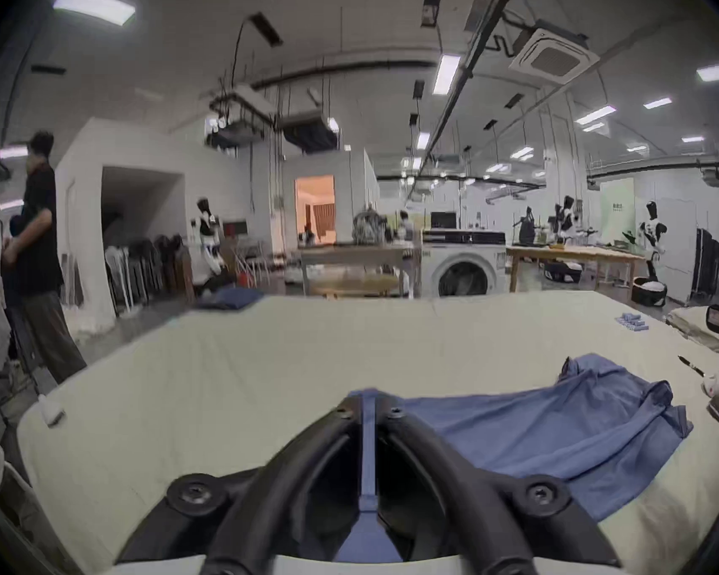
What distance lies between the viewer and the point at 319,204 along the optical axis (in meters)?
6.520

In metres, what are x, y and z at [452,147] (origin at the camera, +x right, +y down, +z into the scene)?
(3.388, -5.172, 7.477)

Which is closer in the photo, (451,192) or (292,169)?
(292,169)

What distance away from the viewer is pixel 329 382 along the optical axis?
46.1 centimetres

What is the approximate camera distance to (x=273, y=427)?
33.3 cm

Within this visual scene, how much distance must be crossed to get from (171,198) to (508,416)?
583.6 cm

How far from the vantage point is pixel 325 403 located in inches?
15.63

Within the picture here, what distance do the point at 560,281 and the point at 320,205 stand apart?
6114 mm

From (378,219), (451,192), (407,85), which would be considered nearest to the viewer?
(378,219)

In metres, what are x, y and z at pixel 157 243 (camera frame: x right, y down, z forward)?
(-3.919, -0.872, 3.546)

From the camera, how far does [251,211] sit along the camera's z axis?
18.855 feet

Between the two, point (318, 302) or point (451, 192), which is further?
point (451, 192)

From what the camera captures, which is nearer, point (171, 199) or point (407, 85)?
point (171, 199)

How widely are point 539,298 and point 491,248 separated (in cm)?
60.4

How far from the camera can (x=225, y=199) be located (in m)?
4.973

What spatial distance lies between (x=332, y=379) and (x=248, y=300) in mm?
627

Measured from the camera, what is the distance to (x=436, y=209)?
777.4cm

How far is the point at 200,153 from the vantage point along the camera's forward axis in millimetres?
3982

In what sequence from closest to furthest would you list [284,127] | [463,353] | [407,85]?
[463,353] < [284,127] < [407,85]

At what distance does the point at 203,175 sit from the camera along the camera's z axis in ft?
13.753

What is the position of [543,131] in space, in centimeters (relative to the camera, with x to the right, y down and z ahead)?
(517.5, -446.2, 449.2)

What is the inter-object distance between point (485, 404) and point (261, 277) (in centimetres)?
480.3

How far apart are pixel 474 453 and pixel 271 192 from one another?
6.592 m
